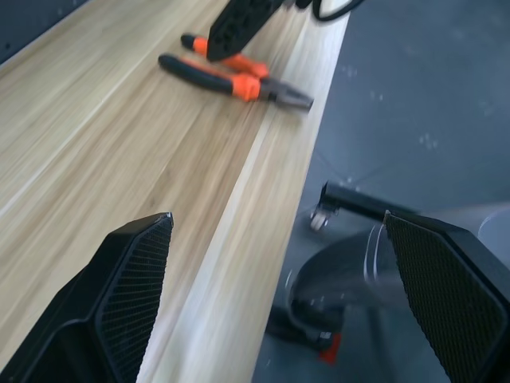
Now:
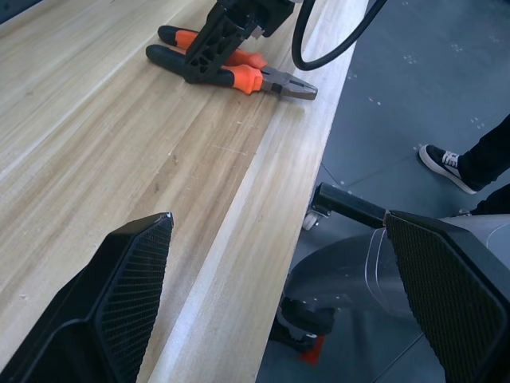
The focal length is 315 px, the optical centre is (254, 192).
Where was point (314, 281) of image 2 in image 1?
[319, 280]
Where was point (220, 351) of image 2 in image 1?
[217, 352]
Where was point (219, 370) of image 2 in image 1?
[216, 369]
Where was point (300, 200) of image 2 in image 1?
[290, 204]
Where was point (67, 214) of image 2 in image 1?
[71, 232]
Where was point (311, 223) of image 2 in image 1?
[321, 221]
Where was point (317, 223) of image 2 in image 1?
[326, 222]
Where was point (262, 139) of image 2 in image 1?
[251, 148]
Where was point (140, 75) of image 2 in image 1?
[133, 96]
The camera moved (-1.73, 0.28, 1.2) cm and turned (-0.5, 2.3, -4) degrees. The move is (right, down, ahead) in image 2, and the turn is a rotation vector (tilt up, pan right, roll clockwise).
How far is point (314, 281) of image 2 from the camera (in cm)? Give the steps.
Match in image 1: (319, 280)
Lens distortion: small
Without the rotation = (319, 280) rotated by (0.5, -2.3, 4) degrees = (300, 280)
Disparity in x = 300 − 314 = -14 px
Pixels from centre = 300 − 254 = 46 px
Depth = (focal length × move right − pixels from centre × move ahead) ÷ disparity = (315 × (-1.73) − 46 × 1.2) ÷ (-14) = (-544.95 − 55.2) ÷ (-14) = -600.15 ÷ (-14) = 42.9 cm
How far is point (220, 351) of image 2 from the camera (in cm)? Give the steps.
Match in image 1: (217, 352)
Lens distortion: small
Without the rotation = (217, 352) rotated by (0.5, -2.3, 4) degrees = (193, 346)
Disparity in x = 193 − 220 = -27 px
Pixels from centre = 193 − 254 = -61 px
Depth = (focal length × move right − pixels from centre × move ahead) ÷ disparity = (315 × (-1.73) − (-61) × 1.2) ÷ (-27) = (-544.95 − (-73.2)) ÷ (-27) = -471.75 ÷ (-27) = 17.5 cm
